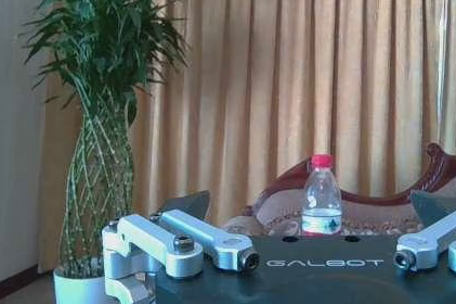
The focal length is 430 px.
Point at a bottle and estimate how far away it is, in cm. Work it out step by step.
Position in the image: (321, 195)
Edges: (305, 194), (340, 194)
Size in the image = 340 - 305 = 35 px
Real size ≈ 5.5 cm
Depth = focal length × real size / size in the image = 430 × 5.5 / 35 = 67.6 cm
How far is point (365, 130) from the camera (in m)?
2.600
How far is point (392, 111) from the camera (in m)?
2.601
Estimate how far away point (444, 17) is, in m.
2.563
